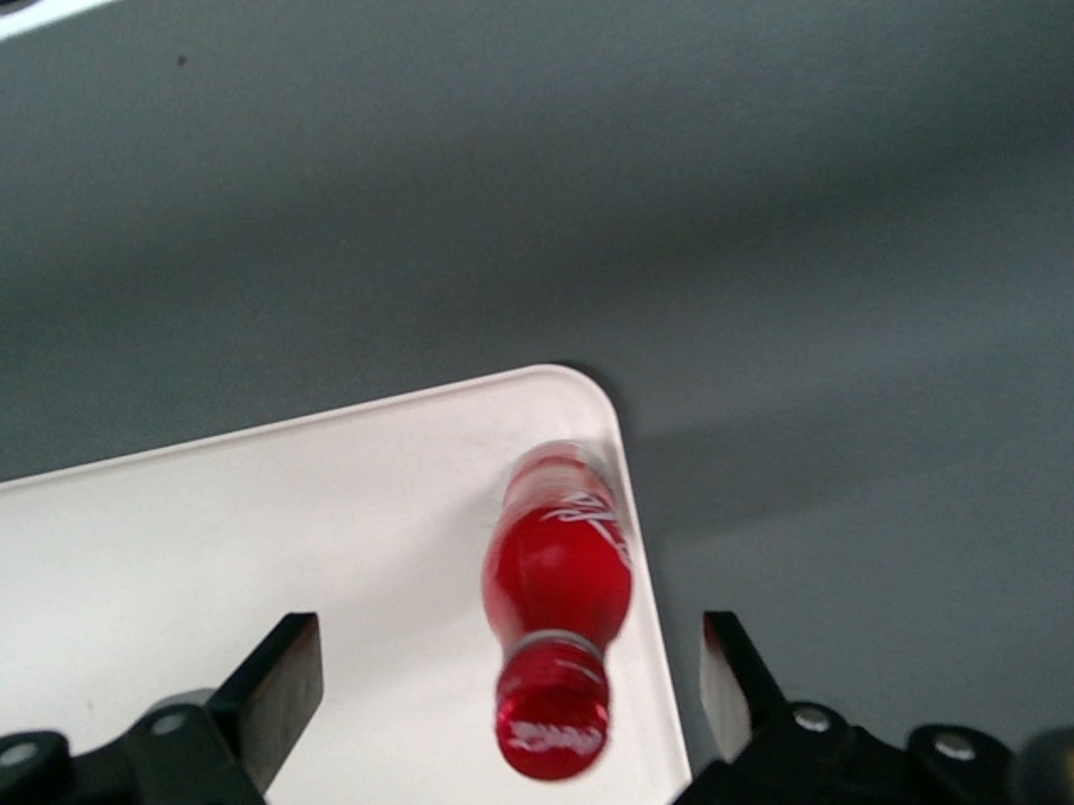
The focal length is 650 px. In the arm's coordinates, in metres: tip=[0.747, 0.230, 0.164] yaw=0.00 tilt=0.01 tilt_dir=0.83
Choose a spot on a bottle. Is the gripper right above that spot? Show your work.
Bottle: at (557, 562)
Spot straight below the gripper: (514, 551)
Offset right in the picture ~ 0.014 m
Offset up in the picture ~ -0.001 m
Picture right, in the arm's axes = (cos(yaw), sin(yaw)) = (cos(0.00), sin(0.00)) = (1.000, 0.000)
Picture up, in the arm's axes = (-sin(yaw), cos(yaw)) = (0.000, 1.000)
Move = offset right * picture right + offset up * picture up = 0.014 * (1.000, 0.000) + (-0.001) * (0.000, 1.000) = (0.014, -0.001) m
New position = tip + move = (0.747, 0.230) + (0.014, -0.001) = (0.761, 0.229) m
Length of the move = sqrt(0.014**2 + (-0.001)**2) = 0.014 m
Lined up (within 0.02 m)? 0.014 < 0.02, so yes
